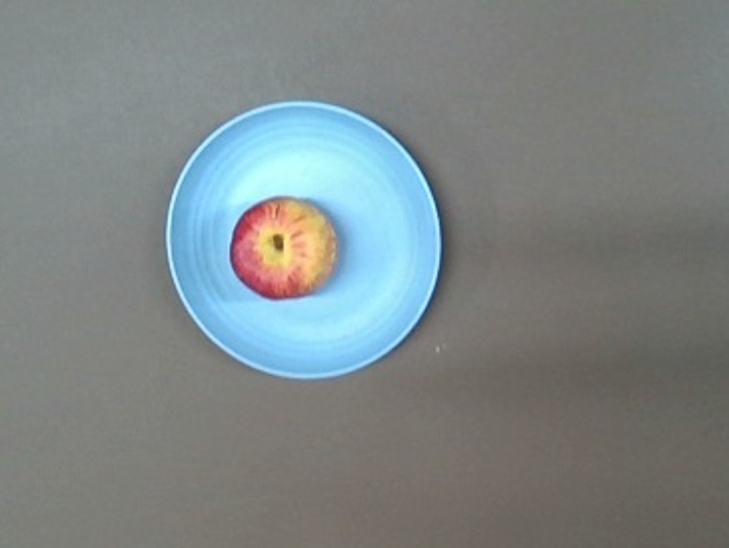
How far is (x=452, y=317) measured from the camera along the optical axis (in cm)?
59.4

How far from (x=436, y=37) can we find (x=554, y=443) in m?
0.319

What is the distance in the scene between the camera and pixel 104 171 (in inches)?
23.60

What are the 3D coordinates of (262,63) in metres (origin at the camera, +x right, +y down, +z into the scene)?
(-0.072, -0.149, 0.579)

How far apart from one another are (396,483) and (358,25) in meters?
0.349

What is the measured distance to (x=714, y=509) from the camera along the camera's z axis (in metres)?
0.599

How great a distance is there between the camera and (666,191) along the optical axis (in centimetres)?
56.9

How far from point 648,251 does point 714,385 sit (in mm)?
120

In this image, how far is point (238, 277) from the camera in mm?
543

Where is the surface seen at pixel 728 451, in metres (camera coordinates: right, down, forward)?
(0.291, 0.141, 0.592)

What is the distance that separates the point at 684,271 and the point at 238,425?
0.367 meters

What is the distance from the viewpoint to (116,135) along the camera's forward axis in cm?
59.5

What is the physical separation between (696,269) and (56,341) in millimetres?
498

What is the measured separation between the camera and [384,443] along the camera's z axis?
0.613 metres

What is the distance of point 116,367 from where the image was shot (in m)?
0.621

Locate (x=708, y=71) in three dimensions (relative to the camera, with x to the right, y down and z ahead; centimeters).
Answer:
(24.5, -14.4, 55.5)

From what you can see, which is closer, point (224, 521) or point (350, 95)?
point (350, 95)

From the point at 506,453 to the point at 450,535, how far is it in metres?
0.085

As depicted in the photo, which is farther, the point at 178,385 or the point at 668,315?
the point at 178,385

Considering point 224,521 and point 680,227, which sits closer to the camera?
point 680,227

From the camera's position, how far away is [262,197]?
1.923 ft
